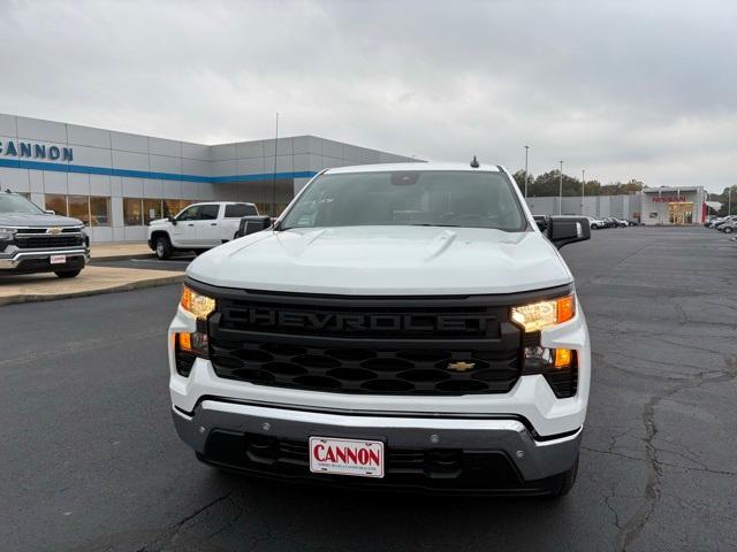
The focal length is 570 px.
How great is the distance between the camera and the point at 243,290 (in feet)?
8.11

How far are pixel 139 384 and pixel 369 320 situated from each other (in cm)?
346

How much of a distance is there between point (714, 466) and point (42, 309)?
9.40 metres

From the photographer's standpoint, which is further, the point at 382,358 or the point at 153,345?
the point at 153,345

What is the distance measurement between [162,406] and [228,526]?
76.0 inches

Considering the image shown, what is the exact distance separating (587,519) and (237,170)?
105ft

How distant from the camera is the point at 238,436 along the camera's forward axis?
2.40m

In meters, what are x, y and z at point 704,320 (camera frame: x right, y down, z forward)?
(4.95, 0.65, 8.34)

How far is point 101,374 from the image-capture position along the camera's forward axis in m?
5.35

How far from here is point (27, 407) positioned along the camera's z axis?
14.6 feet

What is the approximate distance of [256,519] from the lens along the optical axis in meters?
2.80

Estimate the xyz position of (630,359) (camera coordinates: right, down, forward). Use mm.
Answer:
(2776, 885, 5992)

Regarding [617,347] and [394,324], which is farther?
[617,347]

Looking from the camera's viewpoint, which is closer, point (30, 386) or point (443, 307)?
point (443, 307)

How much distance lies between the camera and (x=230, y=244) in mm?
3201

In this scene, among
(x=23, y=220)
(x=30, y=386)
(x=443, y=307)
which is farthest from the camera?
(x=23, y=220)

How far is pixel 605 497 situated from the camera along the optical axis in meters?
3.03

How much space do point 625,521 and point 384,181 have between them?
272 cm

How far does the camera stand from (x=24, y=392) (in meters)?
4.82

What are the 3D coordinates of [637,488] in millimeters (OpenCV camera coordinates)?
(1493, 1179, 3139)

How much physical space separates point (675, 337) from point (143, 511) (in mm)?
6567

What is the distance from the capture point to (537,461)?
2260mm

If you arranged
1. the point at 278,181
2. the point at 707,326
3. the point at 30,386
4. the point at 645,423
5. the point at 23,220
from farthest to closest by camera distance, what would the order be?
the point at 278,181, the point at 23,220, the point at 707,326, the point at 30,386, the point at 645,423
